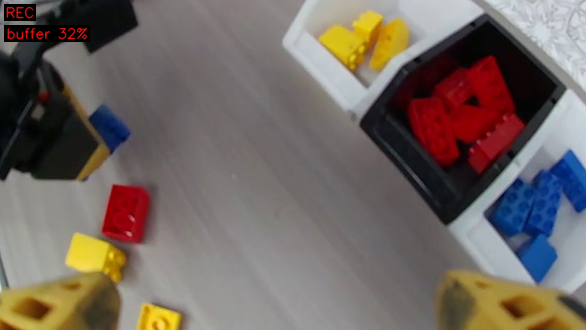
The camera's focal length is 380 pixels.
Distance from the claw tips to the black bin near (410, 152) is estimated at 231 mm.
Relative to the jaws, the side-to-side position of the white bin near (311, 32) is 30 mm right.
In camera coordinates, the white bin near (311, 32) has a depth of 383 mm.
